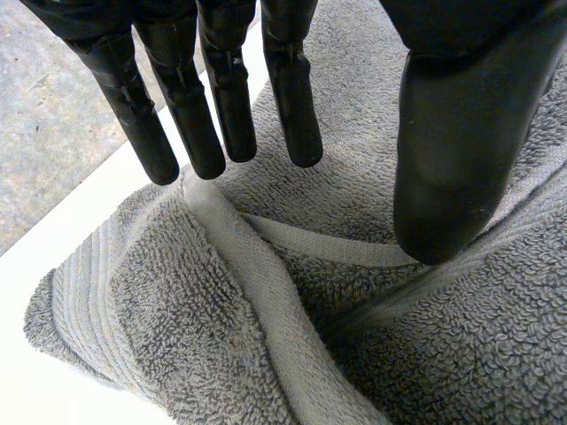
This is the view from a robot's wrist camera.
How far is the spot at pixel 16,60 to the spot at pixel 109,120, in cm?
14.2
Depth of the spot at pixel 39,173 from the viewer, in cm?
54.1
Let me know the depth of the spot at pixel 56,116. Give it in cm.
54.3
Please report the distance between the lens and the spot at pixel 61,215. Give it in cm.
52.0
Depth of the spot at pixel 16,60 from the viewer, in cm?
50.2
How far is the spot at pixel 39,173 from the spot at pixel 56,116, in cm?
9.3
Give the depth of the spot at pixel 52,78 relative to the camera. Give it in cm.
53.2
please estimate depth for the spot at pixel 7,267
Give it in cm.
46.6
